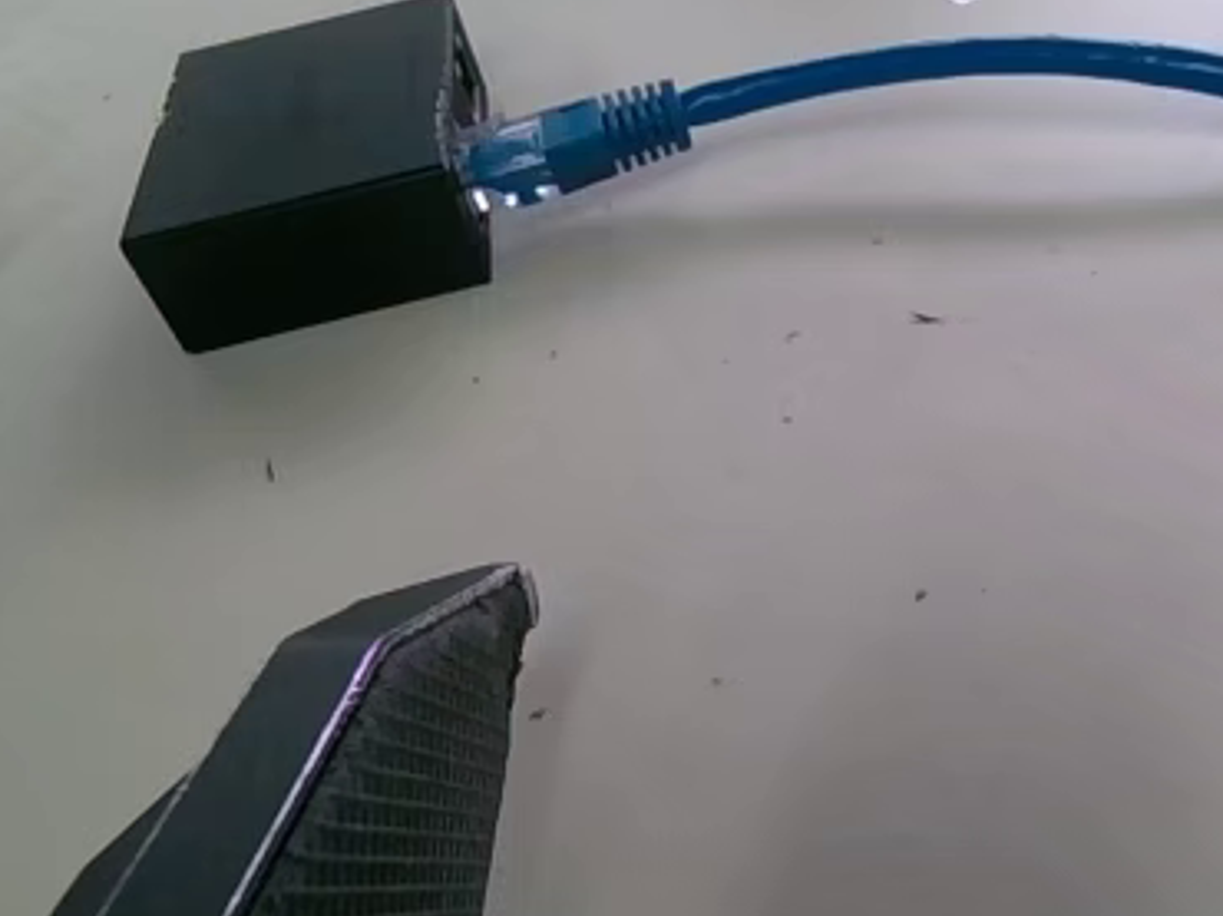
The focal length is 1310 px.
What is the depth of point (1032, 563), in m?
0.124
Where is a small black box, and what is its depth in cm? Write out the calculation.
Location: (299, 200)
Endpoints: (126, 218), (457, 138)
Apparent size = sqrt((457 - 126)^2 + (218 - 138)^2) = 341 px
Physical size: about 4.1 cm
Depth = focal length * physical size / apparent size = 1310 * 4.1 / 341 = 15.8 cm
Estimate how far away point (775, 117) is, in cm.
17.7
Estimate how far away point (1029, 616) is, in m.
0.120
